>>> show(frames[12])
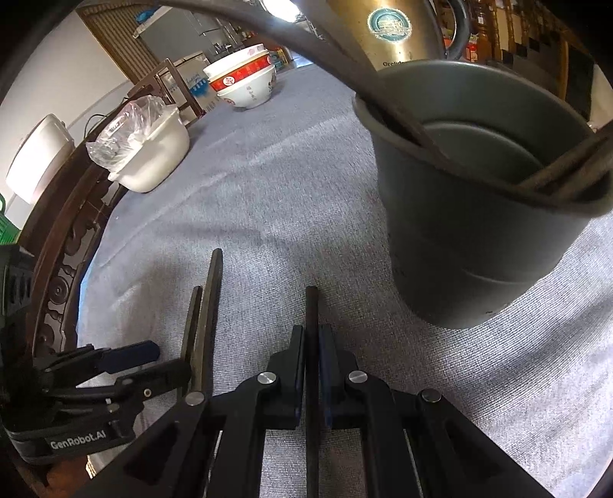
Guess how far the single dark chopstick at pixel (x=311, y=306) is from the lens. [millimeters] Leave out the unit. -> 131
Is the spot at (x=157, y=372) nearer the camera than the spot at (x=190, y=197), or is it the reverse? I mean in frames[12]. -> spot at (x=157, y=372)
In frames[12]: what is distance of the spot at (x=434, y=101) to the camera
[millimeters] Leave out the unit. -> 64
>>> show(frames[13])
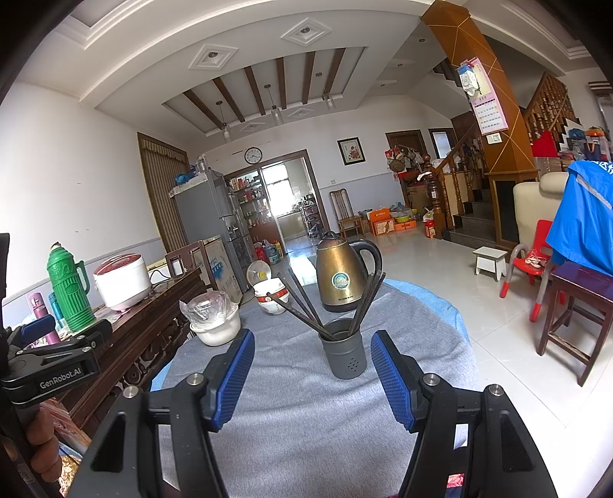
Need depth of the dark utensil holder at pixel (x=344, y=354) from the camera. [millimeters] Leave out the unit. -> 405
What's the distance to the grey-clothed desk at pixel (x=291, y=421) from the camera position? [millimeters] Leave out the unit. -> 352
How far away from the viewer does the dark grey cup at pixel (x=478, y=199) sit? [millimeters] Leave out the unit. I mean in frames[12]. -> 34
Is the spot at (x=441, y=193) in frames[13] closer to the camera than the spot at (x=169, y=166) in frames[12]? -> No
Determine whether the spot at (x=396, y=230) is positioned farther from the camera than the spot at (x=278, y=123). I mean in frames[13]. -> Yes
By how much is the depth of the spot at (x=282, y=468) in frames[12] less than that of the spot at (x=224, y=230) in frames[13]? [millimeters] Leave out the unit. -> 2846
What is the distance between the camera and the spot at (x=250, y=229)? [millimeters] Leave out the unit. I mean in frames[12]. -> 184
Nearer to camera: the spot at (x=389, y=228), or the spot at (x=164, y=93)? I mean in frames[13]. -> spot at (x=164, y=93)
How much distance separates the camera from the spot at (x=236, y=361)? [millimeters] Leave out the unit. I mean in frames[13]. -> 92
